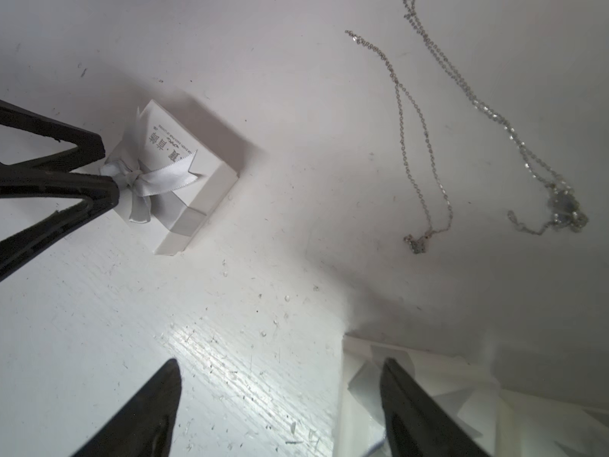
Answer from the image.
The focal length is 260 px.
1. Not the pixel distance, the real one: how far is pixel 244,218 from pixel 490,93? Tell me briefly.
The distance separating pixel 244,218 and pixel 490,93 is roughly 18.9 cm.
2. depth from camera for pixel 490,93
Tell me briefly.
Pixel 490,93 is at a depth of 18.6 cm.
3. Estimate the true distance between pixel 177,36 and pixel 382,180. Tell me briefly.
The straight-line distance between pixel 177,36 and pixel 382,180 is 21.6 cm.
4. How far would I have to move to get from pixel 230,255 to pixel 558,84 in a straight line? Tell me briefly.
Between pixel 230,255 and pixel 558,84, the distance is 24.5 cm.
